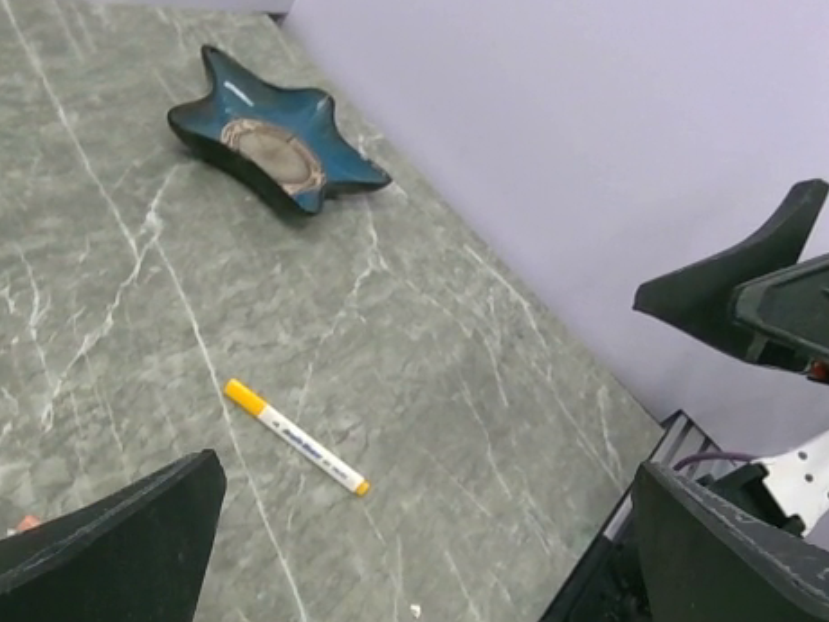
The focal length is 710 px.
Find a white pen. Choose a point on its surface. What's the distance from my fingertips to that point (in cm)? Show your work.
Where the fingertips would meet: pixel (427, 474), depth ≈ 14.9 cm
White pen: pixel (255, 404), depth ≈ 49.3 cm
Forward = object depth - fingertip depth = 49.3 - 14.9 = 34.4 cm
Right of the fingertips ≈ -13.4 cm
Down from the fingertips ≈ -0.8 cm
Straight-line distance = sqrt(forward^2 + right^2 + down^2) = sqrt(34.4^2 + (-13.4)^2 + (-0.8)^2) = 36.9 cm
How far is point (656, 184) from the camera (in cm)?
75.8
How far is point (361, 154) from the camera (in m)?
0.721
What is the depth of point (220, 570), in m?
0.417
